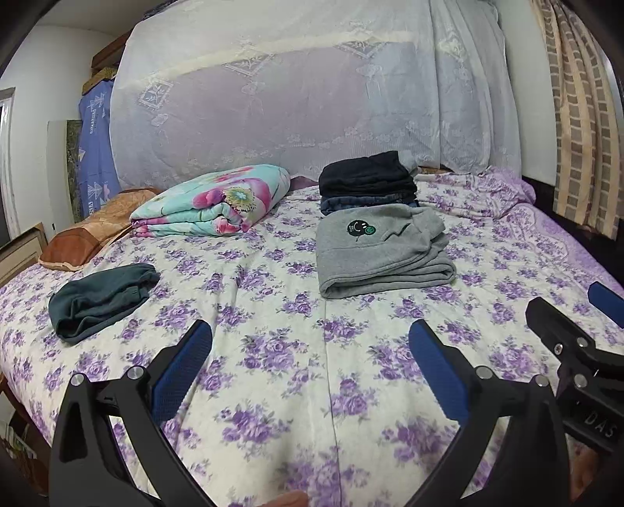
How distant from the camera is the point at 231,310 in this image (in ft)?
1.071

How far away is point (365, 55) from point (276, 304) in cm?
91.8

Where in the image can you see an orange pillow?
(94, 234)

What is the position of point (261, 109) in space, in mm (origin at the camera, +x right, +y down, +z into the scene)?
(-188, -561, 786)

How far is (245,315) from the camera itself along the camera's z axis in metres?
0.318

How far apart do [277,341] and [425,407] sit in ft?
0.598

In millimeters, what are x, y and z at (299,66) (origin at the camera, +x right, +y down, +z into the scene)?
(-39, -716, 702)

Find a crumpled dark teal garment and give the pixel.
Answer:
(101, 298)

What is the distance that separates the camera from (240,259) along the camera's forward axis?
44.0cm

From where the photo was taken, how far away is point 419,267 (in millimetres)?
356

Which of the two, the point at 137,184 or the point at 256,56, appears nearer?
the point at 256,56

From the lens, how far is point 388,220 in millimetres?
433

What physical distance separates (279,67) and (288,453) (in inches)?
41.35

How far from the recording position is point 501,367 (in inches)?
7.47

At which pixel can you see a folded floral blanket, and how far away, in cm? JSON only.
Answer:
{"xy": [211, 203], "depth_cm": 55.6}

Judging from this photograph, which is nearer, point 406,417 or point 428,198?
point 406,417

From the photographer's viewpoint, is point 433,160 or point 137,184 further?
point 137,184

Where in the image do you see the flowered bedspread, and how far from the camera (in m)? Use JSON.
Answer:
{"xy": [273, 332], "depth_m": 0.289}

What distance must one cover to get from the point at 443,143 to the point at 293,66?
0.634m

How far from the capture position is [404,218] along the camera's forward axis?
437mm

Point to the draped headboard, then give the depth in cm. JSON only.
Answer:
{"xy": [293, 109], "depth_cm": 78.3}

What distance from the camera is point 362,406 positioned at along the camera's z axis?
182 millimetres
